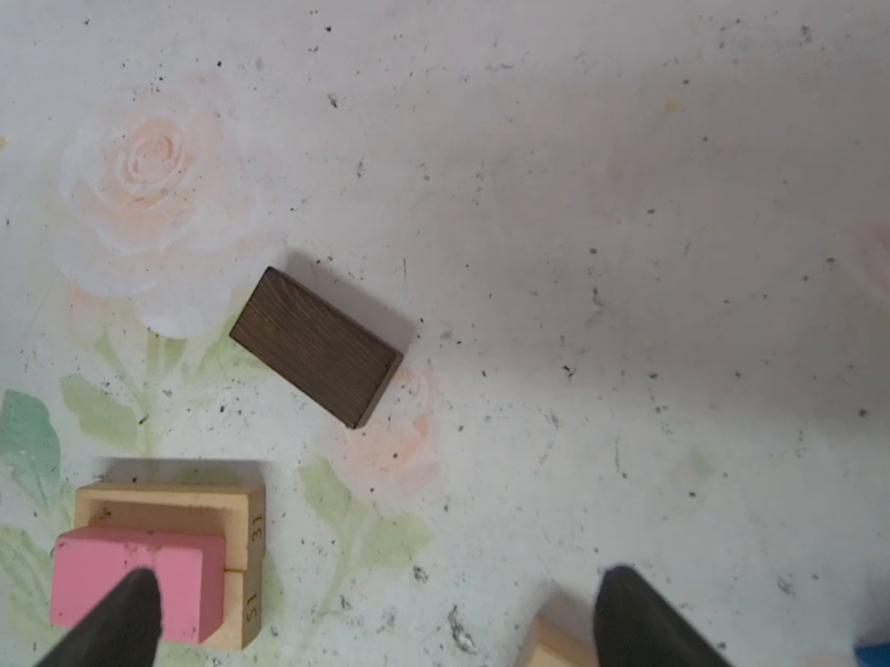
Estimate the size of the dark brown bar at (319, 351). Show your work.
Physical span ≈ 6.0 cm
Opposite edges: (248, 301), (381, 394)
Apparent span = √((381 - 248)² + (394 - 301)²) = 162 px
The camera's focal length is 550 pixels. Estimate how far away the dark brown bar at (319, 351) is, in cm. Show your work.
Distance from the camera = focal length · physical span / apparent span = 550 · 6.0 / 162 = 20.4 cm
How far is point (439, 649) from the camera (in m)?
0.188
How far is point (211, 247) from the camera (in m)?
0.231
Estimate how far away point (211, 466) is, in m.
0.218
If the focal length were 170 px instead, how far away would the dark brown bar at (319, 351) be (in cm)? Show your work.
Distance from the camera = focal length · physical span / apparent span = 170 · 6.0 / 162 = 6.3 cm
